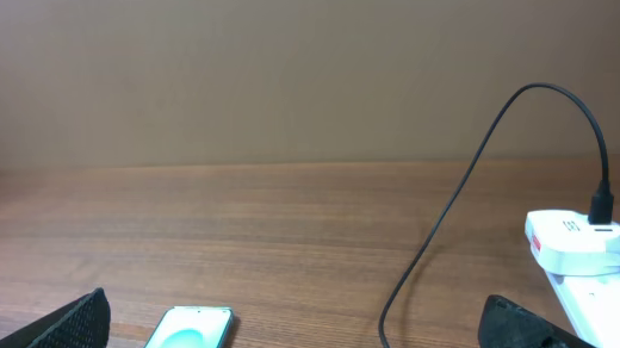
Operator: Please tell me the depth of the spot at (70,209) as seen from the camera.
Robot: 60.9 centimetres
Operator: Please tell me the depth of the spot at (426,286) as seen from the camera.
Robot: 36.0 centimetres
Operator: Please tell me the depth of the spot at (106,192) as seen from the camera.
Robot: 65.5 centimetres
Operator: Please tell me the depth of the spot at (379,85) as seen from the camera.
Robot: 57.5 centimetres
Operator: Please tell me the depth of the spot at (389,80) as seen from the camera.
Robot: 56.9 centimetres
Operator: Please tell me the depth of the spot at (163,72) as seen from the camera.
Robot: 64.3 centimetres
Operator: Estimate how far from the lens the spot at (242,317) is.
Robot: 35.3 centimetres
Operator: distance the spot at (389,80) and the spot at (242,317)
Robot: 38.8 centimetres
